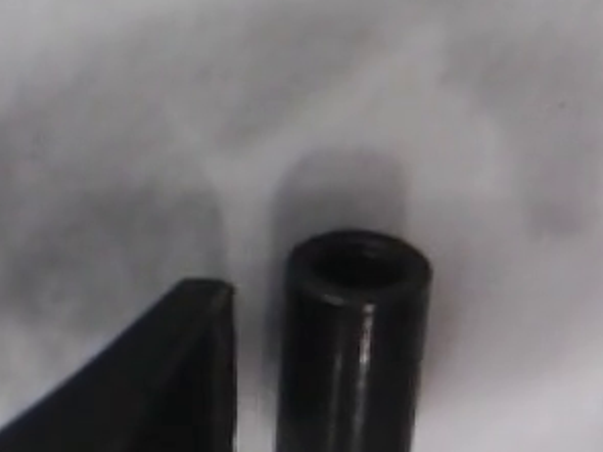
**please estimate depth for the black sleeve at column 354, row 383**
11.4cm

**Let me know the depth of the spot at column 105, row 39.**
10.6cm

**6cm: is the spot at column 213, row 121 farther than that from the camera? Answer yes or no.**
yes

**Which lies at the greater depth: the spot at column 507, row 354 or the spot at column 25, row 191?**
the spot at column 507, row 354

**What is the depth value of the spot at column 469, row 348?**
13.5cm

